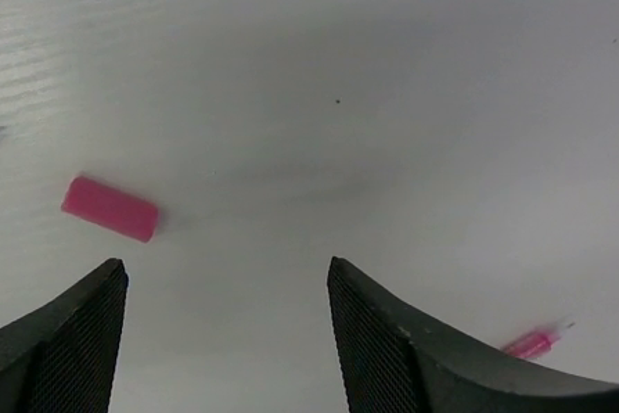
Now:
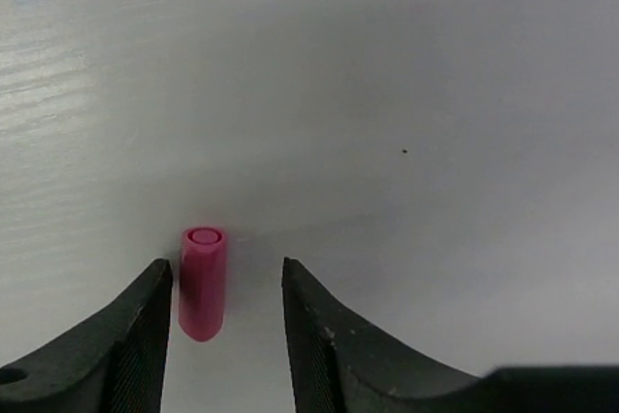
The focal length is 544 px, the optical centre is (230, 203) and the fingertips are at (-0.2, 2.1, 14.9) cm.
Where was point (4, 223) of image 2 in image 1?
[17, 159]
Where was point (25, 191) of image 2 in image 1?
[36, 133]
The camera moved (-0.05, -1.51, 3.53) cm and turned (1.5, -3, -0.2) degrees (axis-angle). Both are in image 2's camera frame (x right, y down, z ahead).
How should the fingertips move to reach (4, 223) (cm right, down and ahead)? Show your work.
Match in image 1: (17, 159)
Lens distortion: small
With the camera's turn undone = (17, 159) rotated by (-1.5, 3, 0.2) degrees = (50, 173)
Parallax in y = 173 - 223 = -50 px
Pixels from centre = 173 - 203 = -30 px
Depth = (focal length * move down - pixels from centre * move ahead) / parallax = (544 * (-1.51) - (-30) * 3.53) / (-50) = (-821.44 - (-105.9)) / (-50) = -715.54 / (-50) = 14.3 cm
Right of the camera = (x - centre x) * depth / focal length = (4 - 230) * 14.3 / 544 = -5.9 cm
Down from the camera = (y - centre y) * depth / focal length = (223 - 203) * 14.3 / 544 = 0.5 cm
From the fingertips = (right, down, depth) - fingertips = (-5.9, 0.5, 14.3) - (-0.2, 2.1, 14.9) = (-5.7, -1.6, -0.6) cm
Would the fingertips close on that exact spot? no
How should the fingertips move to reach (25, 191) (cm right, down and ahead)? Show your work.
Match in image 1: (36, 133)
Lens distortion: small
With the camera's turn undone = (36, 133) rotated by (-1.5, 3, 0.2) degrees = (68, 148)
Parallax in x = 68 - 25 = 43 px
Pixels from centre = 68 - 230 = -162 px
Depth = (focal length * move right - pixels from centre * move ahead) / parallax = (544 * (-0.05) - (-162) * 3.53) / 43 = (-27.2 - (-571.86)) / 43 = 544.66 / 43 = 12.7 cm
Right of the camera = (x - centre x) * depth / focal length = (25 - 230) * 12.7 / 544 = -4.8 cm
Down from the camera = (y - centre y) * depth / focal length = (191 - 203) * 12.7 / 544 = -0.3 cm
From the fingertips = (right, down, depth) - fingertips = (-4.8, -0.3, 12.7) - (-0.2, 2.1, 14.9) = (-4.6, -2.4, -2.2) cm
Would the fingertips close on that exact spot? no
